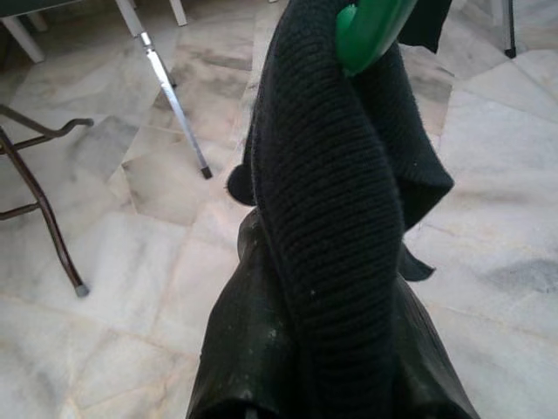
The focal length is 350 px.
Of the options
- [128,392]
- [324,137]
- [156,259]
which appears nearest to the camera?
[324,137]

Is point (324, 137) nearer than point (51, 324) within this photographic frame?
Yes

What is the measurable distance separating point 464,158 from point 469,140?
0.210 feet

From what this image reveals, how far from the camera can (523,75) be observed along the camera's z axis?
104.9 centimetres

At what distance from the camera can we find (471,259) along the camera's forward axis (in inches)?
30.44

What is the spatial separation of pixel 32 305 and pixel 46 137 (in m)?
0.406

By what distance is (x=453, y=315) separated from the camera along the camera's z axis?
2.351ft

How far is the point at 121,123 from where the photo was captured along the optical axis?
1.090 meters

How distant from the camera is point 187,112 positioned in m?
1.087

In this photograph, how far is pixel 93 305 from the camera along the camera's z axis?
0.798 m

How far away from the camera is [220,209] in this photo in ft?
2.904

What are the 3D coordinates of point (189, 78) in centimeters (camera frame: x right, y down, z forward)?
(-30.1, -46.5, 118.3)

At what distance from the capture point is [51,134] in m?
0.860

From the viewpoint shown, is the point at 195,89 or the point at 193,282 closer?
the point at 193,282

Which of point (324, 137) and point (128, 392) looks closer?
point (324, 137)

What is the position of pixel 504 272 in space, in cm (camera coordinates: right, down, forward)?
(49.3, 12.6, 75.2)

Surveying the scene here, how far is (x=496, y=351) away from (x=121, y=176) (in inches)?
38.85

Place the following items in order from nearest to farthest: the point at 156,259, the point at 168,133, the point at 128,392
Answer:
the point at 128,392
the point at 156,259
the point at 168,133

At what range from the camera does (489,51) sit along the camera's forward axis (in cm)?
112.0

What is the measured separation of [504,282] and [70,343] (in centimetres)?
95.1

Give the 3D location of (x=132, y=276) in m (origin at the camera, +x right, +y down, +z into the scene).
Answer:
(-0.341, 0.146, 0.821)

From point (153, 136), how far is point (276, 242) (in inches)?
42.44

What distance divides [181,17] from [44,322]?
1160 millimetres
